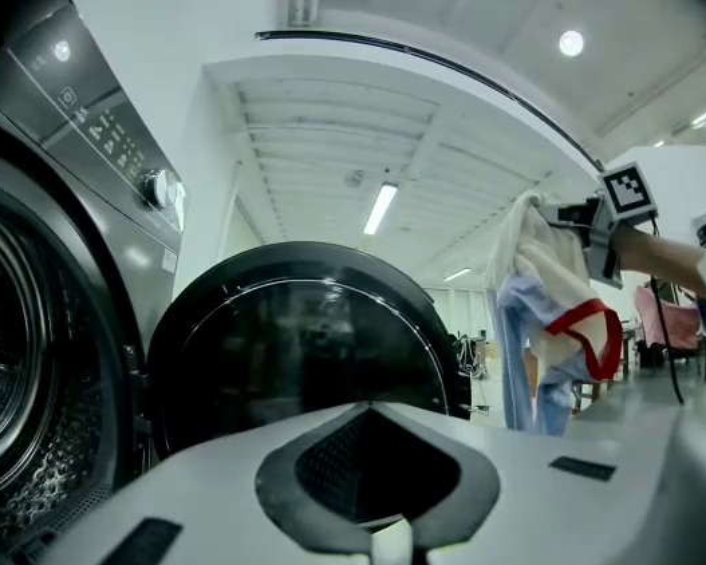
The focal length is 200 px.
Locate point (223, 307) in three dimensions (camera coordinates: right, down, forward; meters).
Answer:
(-0.150, 0.026, 0.213)

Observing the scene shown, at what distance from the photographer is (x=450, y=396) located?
0.639 ft

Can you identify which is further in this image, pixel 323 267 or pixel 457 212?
pixel 457 212

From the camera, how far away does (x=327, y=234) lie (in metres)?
4.37

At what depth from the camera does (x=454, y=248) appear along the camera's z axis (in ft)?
14.89

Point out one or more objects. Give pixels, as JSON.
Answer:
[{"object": "door", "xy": [300, 346]}]

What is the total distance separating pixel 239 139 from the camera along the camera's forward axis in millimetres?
1787

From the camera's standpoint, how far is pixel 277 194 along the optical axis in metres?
3.04

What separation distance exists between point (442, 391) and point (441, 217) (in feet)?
12.69

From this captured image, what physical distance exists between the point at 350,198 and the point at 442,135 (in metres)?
1.70

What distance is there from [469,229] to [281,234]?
396.8cm

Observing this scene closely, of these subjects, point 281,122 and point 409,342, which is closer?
point 409,342

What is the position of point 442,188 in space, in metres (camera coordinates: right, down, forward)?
(1.311, -1.435, 2.748)

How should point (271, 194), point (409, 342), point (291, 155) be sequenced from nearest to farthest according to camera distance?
1. point (409, 342)
2. point (291, 155)
3. point (271, 194)

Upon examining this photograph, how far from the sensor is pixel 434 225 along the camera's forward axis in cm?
379.1

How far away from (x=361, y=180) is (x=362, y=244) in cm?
251.9

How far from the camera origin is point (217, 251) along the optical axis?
1.80m

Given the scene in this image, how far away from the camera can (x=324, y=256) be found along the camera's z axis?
0.22 m
